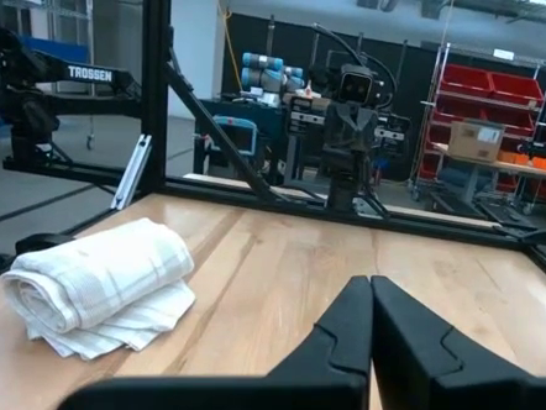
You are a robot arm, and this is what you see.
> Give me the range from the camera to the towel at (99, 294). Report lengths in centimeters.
Roughly 32.9cm.
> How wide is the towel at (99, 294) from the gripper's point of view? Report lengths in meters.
Roughly 0.101m.
